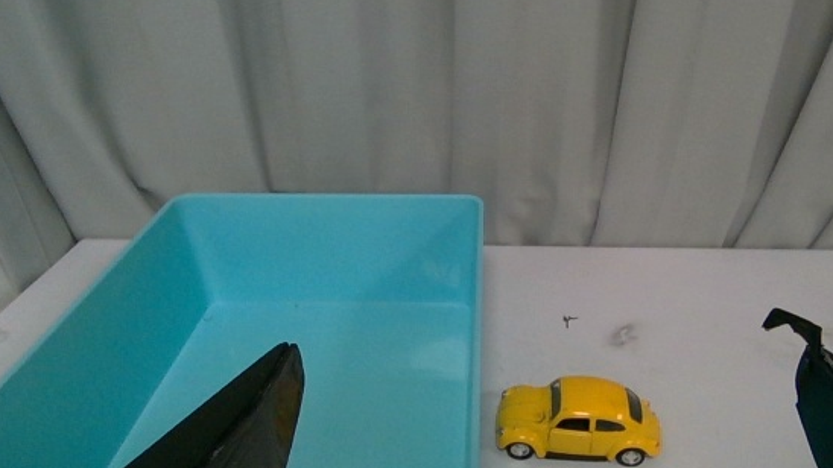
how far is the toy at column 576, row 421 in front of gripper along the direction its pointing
about 17.9 cm

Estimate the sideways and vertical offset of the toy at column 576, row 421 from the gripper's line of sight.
right: 4.8 cm and down: 21.9 cm

